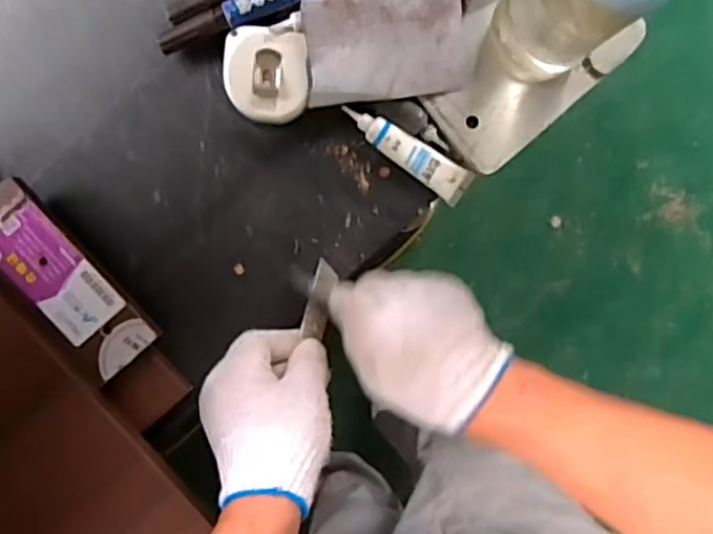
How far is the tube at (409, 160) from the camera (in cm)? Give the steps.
Edge pixels: (344, 106), (463, 192)
Actual size ≈ 11.2 cm
Apparent size = √((463 - 344)² + (192 - 106)²) = 147 px
Focal length ≈ 660 px
Distance = focal length × actual size / apparent size = 660 × 11.2 / 147 = 50.3 cm
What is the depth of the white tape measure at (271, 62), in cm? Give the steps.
Edge pixels: (293, 13), (293, 121)
Actual size ≈ 8.0 cm
Apparent size = 121 - 13 = 108 px
Distance = focal length × actual size / apparent size = 660 × 8.0 / 108 = 48.9 cm
